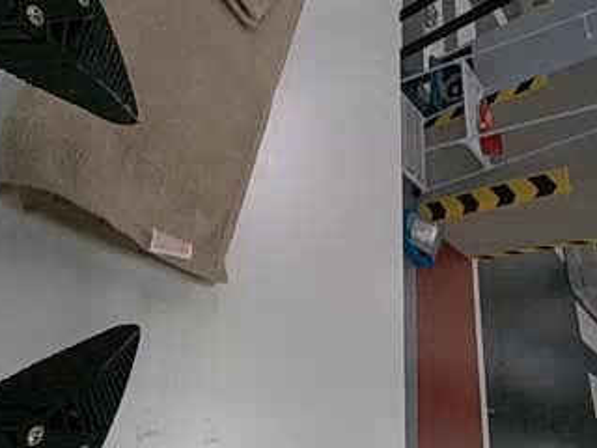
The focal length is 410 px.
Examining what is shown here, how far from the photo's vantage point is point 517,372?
3.19m

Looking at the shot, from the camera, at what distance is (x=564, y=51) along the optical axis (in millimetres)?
2161

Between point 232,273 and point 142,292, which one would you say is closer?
point 142,292

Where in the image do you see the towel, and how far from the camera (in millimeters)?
(176, 159), 302 millimeters

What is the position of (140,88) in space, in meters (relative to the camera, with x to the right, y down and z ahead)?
(-0.114, -0.098, 0.293)

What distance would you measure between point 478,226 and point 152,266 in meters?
2.48

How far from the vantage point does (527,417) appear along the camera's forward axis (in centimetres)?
311.9

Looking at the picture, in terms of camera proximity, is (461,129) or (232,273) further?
(461,129)

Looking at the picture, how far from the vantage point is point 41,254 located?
23.2 cm

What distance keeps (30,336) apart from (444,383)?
2402 millimetres

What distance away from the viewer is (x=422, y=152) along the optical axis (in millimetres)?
2492

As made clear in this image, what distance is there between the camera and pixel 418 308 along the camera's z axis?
87.41 inches

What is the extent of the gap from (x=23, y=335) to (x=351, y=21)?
0.56 m

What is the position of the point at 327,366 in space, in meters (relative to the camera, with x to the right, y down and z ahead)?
(0.028, 0.138, 0.391)

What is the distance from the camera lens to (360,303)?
0.45 meters

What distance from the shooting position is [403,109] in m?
2.43

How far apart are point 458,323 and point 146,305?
260.5 centimetres

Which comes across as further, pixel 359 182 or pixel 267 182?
pixel 359 182
